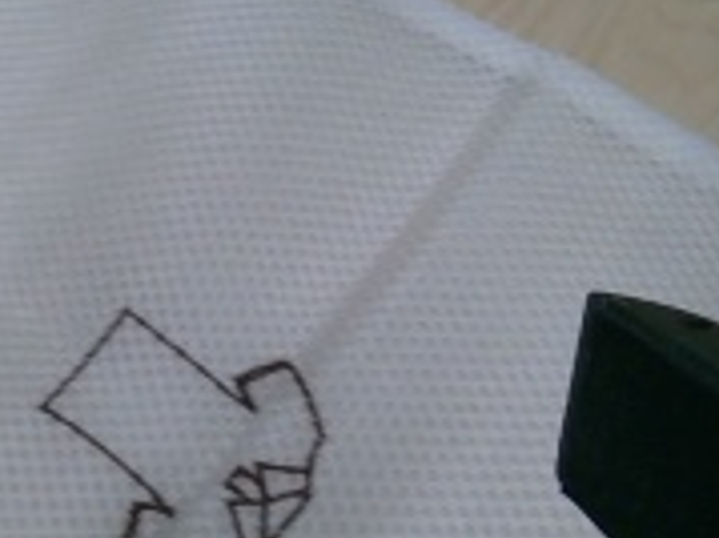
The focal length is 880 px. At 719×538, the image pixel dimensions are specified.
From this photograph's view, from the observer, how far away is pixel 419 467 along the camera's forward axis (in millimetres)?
215

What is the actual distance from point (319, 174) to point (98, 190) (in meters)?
0.061

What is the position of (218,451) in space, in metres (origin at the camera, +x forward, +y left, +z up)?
(0.210, 0.034, -0.045)

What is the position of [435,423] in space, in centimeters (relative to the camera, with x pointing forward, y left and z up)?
(22.0, -1.8, -3.8)

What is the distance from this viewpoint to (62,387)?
0.688 feet

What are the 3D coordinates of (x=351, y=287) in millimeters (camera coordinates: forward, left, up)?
(234, 3, -5)

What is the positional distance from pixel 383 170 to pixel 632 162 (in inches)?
2.69

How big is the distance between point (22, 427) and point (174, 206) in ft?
0.238

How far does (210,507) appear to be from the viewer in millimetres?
203

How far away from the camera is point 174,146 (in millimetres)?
244

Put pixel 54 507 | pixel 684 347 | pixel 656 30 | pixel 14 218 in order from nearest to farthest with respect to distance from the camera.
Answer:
pixel 684 347, pixel 54 507, pixel 14 218, pixel 656 30

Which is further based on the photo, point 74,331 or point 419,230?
point 419,230

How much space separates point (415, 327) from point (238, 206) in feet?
0.186

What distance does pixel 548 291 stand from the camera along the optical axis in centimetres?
24.2

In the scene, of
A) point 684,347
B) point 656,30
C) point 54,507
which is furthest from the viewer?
point 656,30

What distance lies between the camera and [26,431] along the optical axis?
0.668ft

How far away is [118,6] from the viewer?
0.865 feet

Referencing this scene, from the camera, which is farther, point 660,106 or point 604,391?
point 660,106

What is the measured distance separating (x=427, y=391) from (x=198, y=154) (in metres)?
0.090

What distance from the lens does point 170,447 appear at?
0.684ft

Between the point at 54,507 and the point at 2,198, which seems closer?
the point at 54,507

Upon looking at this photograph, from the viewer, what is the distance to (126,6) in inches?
10.40
